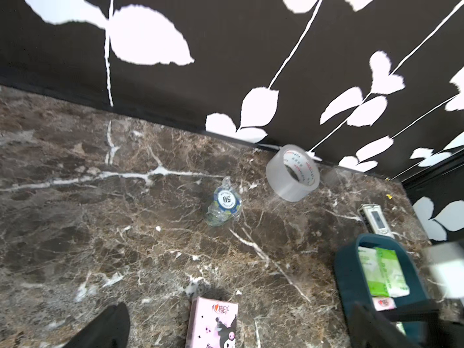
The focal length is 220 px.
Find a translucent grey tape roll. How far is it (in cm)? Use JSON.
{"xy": [292, 158], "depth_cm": 46.6}
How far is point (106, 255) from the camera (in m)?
0.250
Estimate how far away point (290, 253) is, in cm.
37.9
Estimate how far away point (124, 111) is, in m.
0.361
